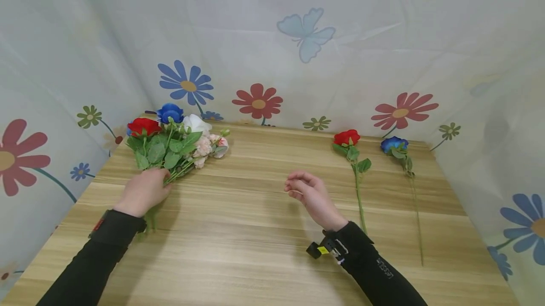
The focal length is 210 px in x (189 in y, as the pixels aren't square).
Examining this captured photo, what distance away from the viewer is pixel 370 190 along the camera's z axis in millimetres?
584

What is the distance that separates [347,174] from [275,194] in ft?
0.75

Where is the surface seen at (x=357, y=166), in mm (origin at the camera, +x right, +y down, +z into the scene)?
(269, 49, 631)

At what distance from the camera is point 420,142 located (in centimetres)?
73.4

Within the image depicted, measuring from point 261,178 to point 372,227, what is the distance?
0.31 m

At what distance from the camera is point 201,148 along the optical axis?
0.57 meters

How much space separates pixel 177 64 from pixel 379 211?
2.223ft

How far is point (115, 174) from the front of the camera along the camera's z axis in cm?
55.0

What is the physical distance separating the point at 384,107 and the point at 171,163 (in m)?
0.61

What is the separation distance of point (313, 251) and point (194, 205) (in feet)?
0.99

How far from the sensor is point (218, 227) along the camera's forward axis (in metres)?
0.49

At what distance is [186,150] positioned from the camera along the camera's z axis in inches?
21.06

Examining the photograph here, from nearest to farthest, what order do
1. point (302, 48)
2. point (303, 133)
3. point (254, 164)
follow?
point (302, 48), point (254, 164), point (303, 133)

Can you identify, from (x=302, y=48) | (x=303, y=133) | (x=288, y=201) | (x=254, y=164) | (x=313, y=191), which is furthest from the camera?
(x=303, y=133)

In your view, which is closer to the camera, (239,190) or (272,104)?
(239,190)

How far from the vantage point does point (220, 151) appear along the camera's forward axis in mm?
610

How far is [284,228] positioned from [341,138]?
14.18 inches

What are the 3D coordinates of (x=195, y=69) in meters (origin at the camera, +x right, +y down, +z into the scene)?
(-0.195, -0.245, 0.554)

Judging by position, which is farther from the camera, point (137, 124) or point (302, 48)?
point (137, 124)

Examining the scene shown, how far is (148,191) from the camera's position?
40.3cm

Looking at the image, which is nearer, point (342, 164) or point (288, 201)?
point (288, 201)

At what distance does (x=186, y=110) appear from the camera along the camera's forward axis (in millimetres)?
695

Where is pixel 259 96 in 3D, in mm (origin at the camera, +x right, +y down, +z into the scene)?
(-27, -180, 606)
